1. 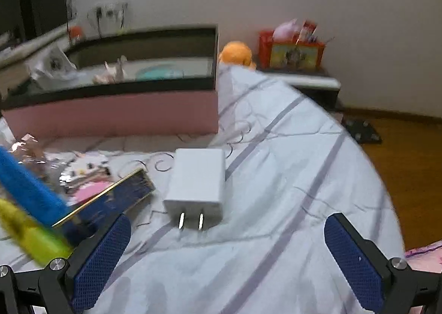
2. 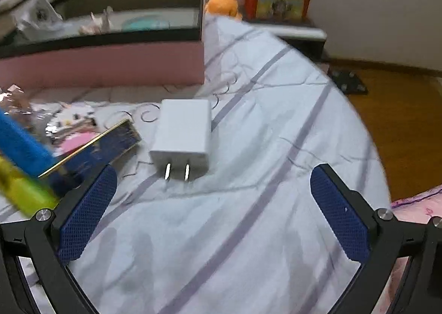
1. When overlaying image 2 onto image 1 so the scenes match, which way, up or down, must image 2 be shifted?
Down
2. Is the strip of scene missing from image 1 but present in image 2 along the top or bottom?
Bottom
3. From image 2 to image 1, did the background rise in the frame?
No
